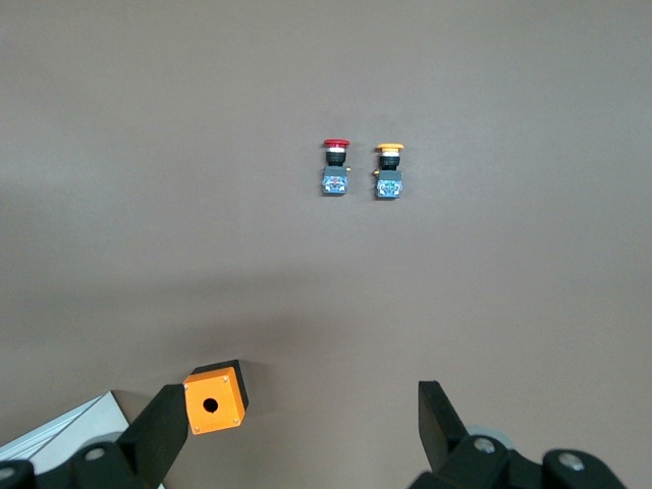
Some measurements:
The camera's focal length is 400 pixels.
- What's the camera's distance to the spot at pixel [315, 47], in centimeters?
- Approx. 57.2 cm
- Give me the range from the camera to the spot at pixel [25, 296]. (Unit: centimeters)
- Approx. 60.9 cm
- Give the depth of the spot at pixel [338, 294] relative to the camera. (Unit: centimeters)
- Approx. 60.7 cm
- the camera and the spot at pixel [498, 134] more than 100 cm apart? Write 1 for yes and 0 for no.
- 0
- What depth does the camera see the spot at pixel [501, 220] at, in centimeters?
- Approx. 59.4 cm
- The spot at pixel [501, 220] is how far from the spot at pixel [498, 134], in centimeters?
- Approx. 12.7 cm
